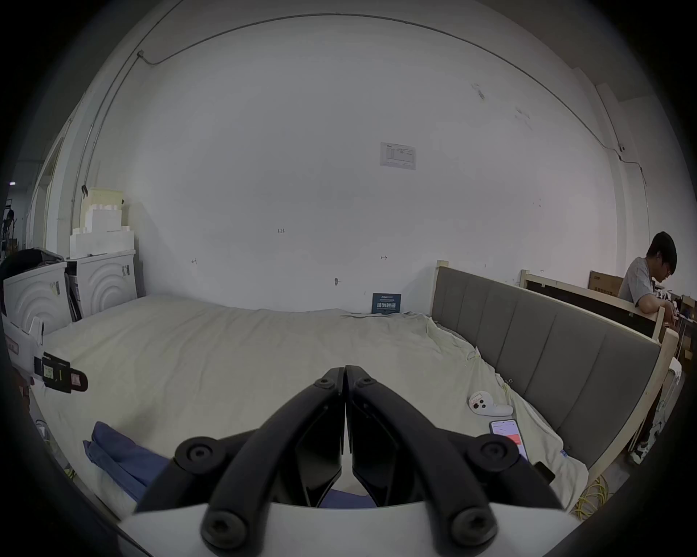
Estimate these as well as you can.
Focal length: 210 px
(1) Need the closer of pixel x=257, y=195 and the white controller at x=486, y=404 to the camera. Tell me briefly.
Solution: That's the white controller at x=486, y=404.
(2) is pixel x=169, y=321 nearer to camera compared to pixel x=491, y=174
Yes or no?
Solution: Yes.
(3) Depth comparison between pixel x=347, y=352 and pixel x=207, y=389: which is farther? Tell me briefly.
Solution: Pixel x=347, y=352, by depth.
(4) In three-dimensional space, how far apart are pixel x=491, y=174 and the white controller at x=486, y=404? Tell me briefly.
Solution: My estimate is 56.9 in.
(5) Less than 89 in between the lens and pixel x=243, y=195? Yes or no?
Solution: Yes.
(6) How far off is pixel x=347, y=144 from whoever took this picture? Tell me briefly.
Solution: Roughly 41.9 in.
